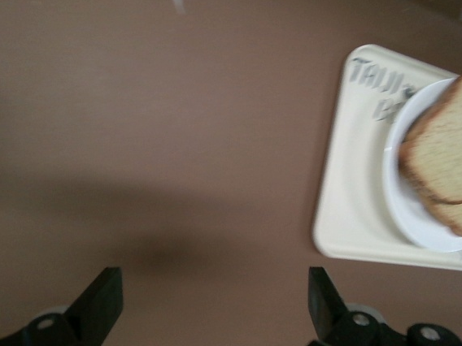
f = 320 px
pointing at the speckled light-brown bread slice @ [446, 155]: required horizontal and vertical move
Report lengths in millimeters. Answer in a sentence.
Lining the jaws up with the speckled light-brown bread slice @ [446, 155] requires a translation of 260 mm right and 43 mm up.
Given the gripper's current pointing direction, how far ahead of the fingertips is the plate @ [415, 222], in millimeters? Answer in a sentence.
The forward offset of the plate from the gripper's fingertips along the gripper's axis is 260 mm.
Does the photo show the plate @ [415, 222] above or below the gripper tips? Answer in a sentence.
In the photo, the plate @ [415, 222] is above the gripper tips.
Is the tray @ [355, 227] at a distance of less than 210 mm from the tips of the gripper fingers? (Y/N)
N
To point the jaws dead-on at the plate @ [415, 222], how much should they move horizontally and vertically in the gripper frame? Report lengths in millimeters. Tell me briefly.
Move the gripper 254 mm right and 53 mm down.
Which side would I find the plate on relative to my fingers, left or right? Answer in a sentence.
In this image, the plate sits on the gripper's right.
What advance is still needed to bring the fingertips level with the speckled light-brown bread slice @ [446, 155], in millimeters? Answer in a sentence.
Depth-wise, along the approach, the speckled light-brown bread slice @ [446, 155] lies in front of the fingers by 213 mm.
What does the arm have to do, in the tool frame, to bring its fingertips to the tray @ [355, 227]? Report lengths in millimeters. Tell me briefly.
Move 162 mm right, 51 mm down and 232 mm forward.
